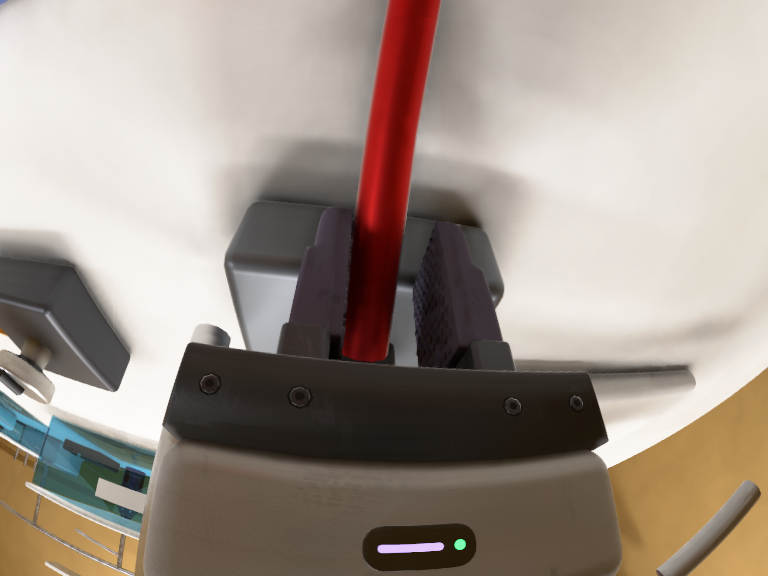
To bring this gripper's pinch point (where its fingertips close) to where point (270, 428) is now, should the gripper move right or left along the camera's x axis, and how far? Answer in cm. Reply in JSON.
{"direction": "left", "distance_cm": 2.1}

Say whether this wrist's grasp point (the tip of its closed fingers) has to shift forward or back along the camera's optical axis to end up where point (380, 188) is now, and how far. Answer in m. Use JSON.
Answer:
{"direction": "back", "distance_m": 0.023}

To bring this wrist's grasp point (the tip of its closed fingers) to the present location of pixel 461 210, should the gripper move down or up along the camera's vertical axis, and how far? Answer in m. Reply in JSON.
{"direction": "up", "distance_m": 0.028}

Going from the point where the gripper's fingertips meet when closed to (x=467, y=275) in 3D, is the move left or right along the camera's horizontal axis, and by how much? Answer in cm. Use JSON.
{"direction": "right", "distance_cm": 2.4}

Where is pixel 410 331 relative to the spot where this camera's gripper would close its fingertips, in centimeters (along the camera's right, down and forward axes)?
(1.2, 3.4, 3.8)

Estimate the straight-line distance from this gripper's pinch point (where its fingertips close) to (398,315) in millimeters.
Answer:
39

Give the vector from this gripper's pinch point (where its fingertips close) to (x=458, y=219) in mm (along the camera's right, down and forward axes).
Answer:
(39, -24, 49)

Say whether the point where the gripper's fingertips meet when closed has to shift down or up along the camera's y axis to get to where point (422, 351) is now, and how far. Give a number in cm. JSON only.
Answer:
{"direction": "down", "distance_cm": 3.4}

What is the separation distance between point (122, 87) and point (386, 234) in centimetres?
15.0

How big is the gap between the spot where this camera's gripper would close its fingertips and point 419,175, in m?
0.053

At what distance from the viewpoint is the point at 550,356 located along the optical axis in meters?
0.288

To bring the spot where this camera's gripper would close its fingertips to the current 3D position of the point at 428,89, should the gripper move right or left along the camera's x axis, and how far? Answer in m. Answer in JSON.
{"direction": "right", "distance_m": 0.018}

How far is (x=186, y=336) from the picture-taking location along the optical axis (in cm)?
26.6

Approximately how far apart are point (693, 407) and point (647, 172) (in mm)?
705

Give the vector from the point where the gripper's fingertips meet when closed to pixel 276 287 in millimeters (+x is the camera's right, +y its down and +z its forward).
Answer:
(-47, 13, 14)

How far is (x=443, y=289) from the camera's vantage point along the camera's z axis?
0.334 feet

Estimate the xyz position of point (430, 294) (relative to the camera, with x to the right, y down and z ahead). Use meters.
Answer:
(0.015, 0.002, 0.114)

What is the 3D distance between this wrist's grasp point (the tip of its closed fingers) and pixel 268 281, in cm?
5.2

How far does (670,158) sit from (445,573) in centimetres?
21.6

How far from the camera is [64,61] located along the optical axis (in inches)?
3.67
